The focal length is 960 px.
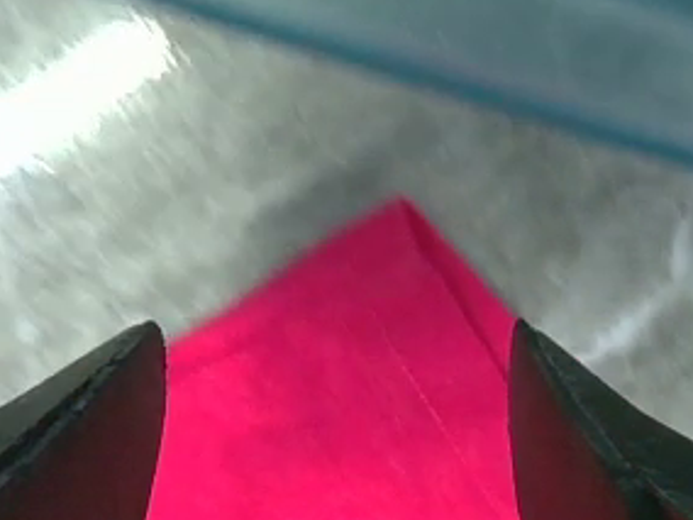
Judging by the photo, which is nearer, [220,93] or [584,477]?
[584,477]

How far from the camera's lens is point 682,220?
0.548 feet

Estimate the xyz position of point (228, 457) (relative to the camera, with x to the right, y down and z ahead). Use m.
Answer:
(-0.023, 0.038, 0.188)

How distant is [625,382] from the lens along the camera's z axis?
0.18 meters

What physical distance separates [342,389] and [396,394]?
1.0 centimetres

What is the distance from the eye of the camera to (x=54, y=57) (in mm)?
165

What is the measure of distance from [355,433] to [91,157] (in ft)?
0.23

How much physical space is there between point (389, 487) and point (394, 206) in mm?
56

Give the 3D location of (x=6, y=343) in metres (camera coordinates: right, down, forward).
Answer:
(-0.064, 0.016, 0.183)

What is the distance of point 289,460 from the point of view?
0.19 m

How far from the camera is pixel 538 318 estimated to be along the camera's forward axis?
0.17 m

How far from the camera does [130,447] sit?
13.0 centimetres

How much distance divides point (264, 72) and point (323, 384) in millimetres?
59

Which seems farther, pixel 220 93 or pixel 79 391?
pixel 220 93

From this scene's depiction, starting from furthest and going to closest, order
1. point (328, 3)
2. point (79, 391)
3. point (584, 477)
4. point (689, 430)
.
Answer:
point (689, 430) → point (328, 3) → point (79, 391) → point (584, 477)

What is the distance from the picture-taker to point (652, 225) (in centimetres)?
16.8

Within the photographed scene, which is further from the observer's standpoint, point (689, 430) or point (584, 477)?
point (689, 430)

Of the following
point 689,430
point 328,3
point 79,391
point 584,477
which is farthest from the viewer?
point 689,430

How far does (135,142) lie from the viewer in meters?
0.17

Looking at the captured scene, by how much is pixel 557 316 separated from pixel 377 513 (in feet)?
0.17

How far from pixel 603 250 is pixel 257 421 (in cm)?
7.2

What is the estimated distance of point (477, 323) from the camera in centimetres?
17.6

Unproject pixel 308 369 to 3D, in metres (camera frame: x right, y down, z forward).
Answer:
(-0.007, 0.020, 0.180)
